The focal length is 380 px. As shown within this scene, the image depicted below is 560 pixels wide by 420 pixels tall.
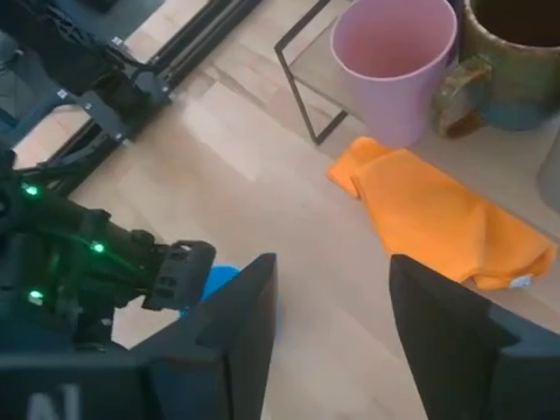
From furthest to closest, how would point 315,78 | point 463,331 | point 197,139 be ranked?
point 197,139 > point 315,78 > point 463,331

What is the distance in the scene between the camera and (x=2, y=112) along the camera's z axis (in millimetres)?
1810

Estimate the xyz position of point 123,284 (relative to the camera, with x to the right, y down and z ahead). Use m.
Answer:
(-0.126, 0.060, 0.317)

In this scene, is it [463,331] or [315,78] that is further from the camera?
[315,78]

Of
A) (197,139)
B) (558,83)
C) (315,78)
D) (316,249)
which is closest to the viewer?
(558,83)

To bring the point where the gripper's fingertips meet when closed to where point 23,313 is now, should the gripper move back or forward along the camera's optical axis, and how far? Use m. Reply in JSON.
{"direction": "forward", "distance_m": 0.110}

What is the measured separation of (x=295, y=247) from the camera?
1.593 ft

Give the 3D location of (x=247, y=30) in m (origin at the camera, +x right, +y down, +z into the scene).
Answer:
(-0.055, -0.310, 0.663)

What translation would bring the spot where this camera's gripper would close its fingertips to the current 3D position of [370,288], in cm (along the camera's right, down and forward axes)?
(8.7, 7.3, 32.8)

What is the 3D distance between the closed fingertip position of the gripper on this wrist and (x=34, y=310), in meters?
0.200

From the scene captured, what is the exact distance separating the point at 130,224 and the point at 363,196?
0.347m

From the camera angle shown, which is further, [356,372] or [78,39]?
[78,39]

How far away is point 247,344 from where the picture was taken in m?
0.069

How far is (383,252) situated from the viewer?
448mm

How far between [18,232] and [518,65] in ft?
1.048

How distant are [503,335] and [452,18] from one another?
0.244 metres

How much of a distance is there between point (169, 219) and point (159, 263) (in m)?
0.241

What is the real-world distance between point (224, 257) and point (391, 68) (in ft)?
1.037

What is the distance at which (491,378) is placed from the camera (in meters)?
0.059

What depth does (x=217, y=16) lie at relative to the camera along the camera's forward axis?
2.251ft

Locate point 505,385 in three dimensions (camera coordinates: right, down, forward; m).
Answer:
(0.034, 0.027, 0.056)

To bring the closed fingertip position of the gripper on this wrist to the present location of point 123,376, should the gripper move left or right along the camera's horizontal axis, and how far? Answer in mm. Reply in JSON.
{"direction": "left", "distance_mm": 33}

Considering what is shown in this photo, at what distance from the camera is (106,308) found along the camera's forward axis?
30.9 cm

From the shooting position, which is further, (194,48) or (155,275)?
(194,48)

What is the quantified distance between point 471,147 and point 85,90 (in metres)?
0.512

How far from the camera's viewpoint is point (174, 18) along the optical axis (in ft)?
2.401

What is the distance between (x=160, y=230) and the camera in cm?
56.0
